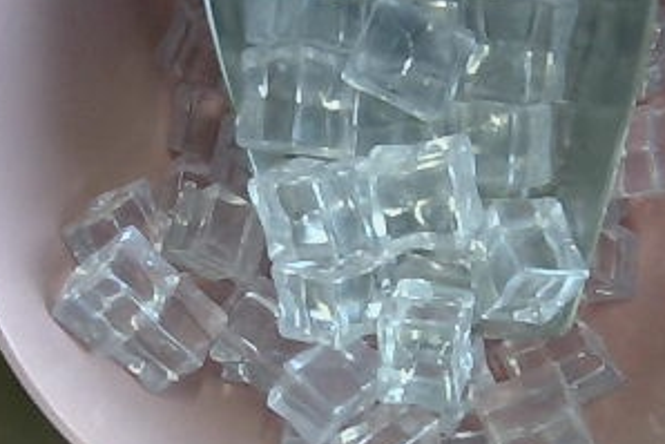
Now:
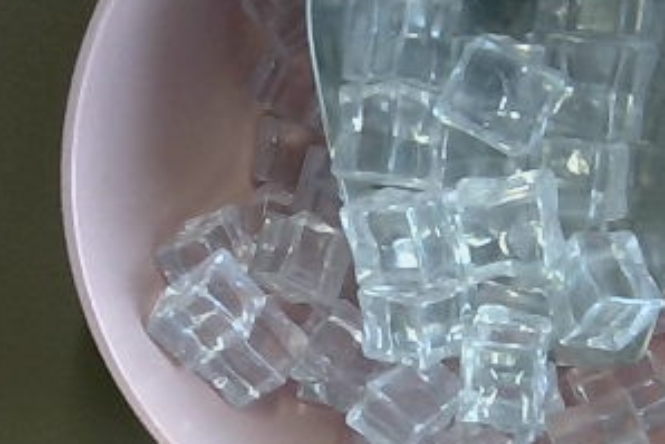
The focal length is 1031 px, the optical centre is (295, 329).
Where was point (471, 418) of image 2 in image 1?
[394, 398]
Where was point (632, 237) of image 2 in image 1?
[556, 203]
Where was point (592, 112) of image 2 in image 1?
[510, 72]
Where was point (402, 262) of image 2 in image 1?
[312, 237]
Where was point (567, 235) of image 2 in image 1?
[487, 203]
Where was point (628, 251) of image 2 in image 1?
[553, 218]
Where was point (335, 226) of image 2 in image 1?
[247, 199]
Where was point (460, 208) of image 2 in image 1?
[373, 178]
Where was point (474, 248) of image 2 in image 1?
[390, 219]
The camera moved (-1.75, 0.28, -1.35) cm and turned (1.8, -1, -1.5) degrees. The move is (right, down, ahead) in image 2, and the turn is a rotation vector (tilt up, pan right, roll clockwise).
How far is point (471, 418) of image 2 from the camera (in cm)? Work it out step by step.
In image 1: (394, 398)
Lens distortion: small
With the camera's turn undone = (394, 398) rotated by (-1.8, 1, 1.5) degrees = (410, 434)
Shift in x = 410 - 471 = -61 px
Pixels from centre = 410 - 295 = 115 px
Depth = (focal length * move right - pixels from centre * move ahead) / shift = (1031 * (-1.75) - 115 * (-1.35)) / (-61) = (-1804.25 - (-155.25)) / (-61) = -1649 / (-61) = 27.0 cm
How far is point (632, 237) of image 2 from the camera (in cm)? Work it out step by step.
In image 1: (556, 203)
Lens distortion: small
With the camera's turn undone = (556, 203) rotated by (-1.8, 1, 1.5) degrees = (577, 242)
Shift in x = 577 - 632 = -55 px
Pixels from centre = 577 - 295 = 282 px
Depth = (focal length * move right - pixels from centre * move ahead) / shift = (1031 * (-1.75) - 282 * (-1.35)) / (-55) = (-1804.25 - (-380.7)) / (-55) = -1423.55 / (-55) = 25.9 cm
